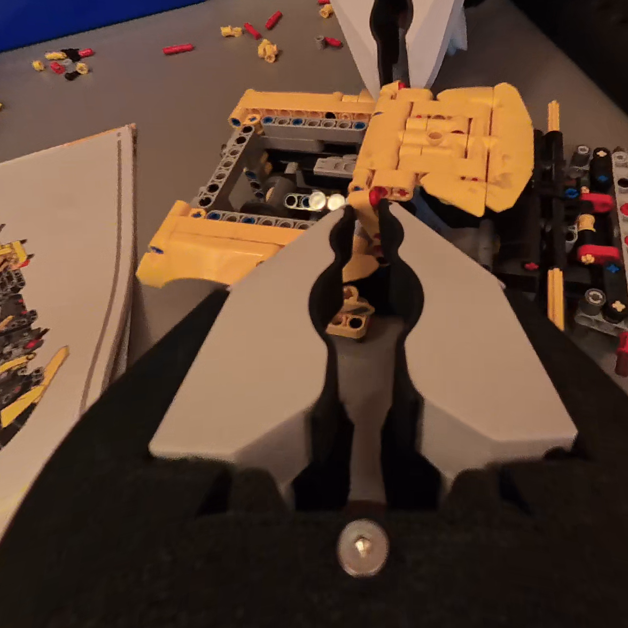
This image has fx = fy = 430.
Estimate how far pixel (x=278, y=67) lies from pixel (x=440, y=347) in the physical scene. 29.8 cm
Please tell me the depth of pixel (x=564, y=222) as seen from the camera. 15.8 cm
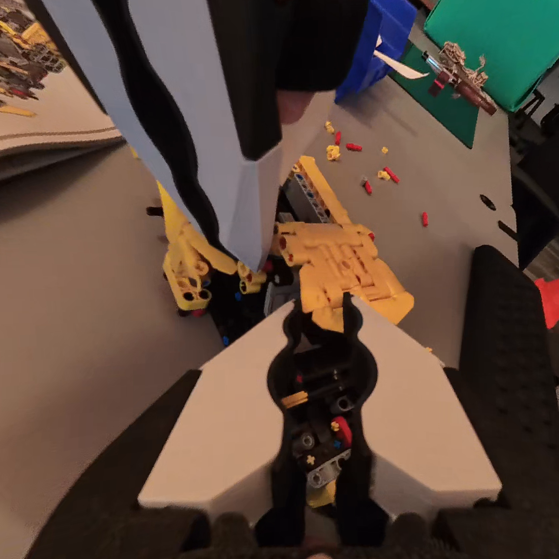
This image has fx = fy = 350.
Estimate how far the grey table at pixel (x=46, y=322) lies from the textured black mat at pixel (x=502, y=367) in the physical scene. 29.5 cm
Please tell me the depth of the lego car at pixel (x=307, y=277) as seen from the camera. 15.1 cm
